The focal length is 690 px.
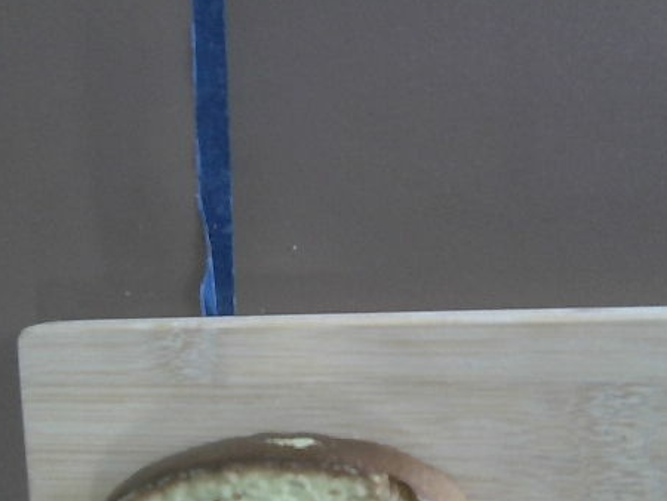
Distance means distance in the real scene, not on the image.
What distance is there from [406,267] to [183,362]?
68 millimetres

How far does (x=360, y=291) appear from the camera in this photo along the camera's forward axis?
19.6 centimetres

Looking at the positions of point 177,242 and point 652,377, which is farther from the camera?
point 177,242

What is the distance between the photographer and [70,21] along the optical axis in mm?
208

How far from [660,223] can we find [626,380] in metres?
0.044

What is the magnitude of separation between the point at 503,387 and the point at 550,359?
0.045 ft

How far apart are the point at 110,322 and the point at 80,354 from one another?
1.3cm

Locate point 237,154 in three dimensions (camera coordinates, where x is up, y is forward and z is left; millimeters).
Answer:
(28, 201, 28)

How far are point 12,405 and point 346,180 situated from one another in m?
0.127

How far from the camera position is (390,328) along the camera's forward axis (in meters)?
0.178

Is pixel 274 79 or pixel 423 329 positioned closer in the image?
pixel 423 329

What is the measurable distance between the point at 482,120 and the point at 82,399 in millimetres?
136

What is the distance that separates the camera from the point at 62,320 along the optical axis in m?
0.212

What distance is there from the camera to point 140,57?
0.671 ft

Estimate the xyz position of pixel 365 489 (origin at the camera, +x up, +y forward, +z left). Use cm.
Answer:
(-5.6, 15.8, -0.7)

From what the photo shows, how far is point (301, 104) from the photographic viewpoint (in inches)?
7.77

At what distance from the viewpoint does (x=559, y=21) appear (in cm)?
18.5

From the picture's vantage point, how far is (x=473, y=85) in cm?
19.0

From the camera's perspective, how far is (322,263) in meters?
0.198

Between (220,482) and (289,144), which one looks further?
(289,144)

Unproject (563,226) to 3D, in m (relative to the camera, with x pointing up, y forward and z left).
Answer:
(0.007, 0.186, -0.063)
